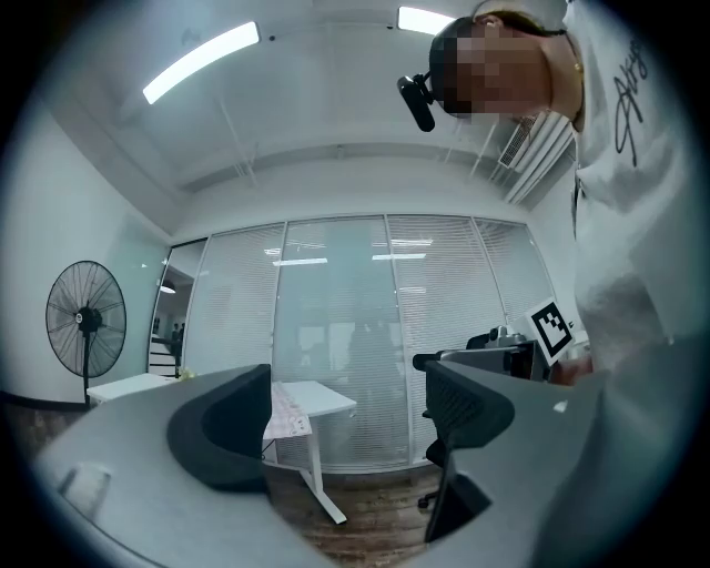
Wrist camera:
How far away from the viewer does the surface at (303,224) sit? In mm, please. 1730 millimetres
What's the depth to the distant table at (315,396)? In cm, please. 81 centimetres
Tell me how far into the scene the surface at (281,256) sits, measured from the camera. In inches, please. 63 inches
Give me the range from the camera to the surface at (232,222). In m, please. 1.77 metres
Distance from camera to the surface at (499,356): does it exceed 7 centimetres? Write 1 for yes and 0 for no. 1
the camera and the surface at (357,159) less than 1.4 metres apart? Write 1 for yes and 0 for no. 0
